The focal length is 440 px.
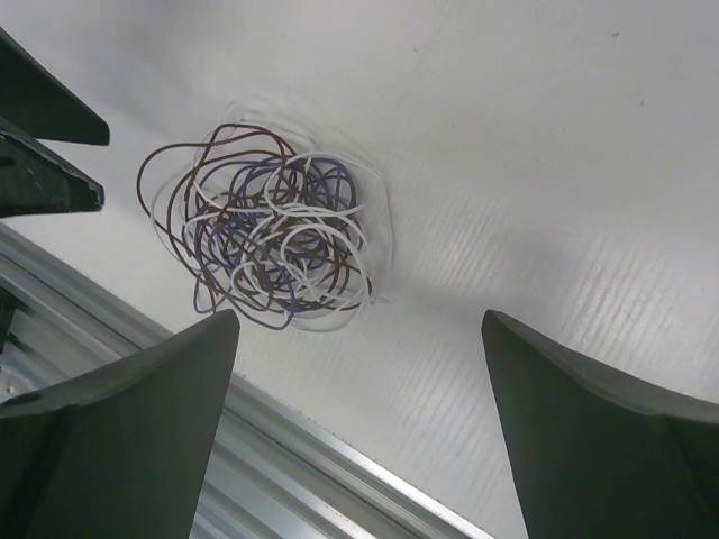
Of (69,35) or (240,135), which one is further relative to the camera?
(69,35)

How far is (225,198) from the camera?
0.285 metres

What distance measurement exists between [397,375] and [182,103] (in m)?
0.228

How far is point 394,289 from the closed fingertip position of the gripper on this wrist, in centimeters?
10.2

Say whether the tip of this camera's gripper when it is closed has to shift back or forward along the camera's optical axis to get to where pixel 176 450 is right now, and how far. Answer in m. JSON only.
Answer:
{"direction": "back", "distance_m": 0.047}

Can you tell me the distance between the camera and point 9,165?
6.69 inches

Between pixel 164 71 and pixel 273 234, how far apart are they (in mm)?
145

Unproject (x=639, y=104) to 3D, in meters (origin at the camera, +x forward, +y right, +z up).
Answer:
(0.207, 0.133, 0.081)

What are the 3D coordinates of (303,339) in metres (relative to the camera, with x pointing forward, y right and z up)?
(0.269, -0.035, -0.040)

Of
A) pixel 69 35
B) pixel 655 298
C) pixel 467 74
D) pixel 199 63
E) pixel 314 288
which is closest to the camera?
pixel 655 298

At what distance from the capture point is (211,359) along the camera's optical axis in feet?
0.409

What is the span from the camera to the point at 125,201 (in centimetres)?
31.4

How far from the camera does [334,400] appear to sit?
0.864 feet

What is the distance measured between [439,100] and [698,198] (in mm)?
133

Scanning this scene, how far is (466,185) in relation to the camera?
0.234 metres

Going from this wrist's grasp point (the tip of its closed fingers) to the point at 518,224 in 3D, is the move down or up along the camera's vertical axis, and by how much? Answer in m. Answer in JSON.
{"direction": "up", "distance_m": 0.044}

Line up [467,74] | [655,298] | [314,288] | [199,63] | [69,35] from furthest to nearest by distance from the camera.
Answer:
[69,35]
[199,63]
[314,288]
[467,74]
[655,298]

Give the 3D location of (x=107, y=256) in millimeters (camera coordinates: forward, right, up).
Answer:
(321, -187, 14)

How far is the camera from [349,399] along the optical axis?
260 mm

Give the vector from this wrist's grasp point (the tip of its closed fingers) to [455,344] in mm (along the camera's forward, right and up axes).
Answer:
(89, 53, -20)

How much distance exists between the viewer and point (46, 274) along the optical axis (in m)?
0.345

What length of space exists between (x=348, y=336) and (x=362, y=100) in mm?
138

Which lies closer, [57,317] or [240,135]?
[240,135]

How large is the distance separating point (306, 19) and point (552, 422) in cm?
26.2

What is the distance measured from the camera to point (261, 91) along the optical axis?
0.902 feet

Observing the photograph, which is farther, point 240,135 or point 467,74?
point 240,135

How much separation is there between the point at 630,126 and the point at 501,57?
0.073 meters
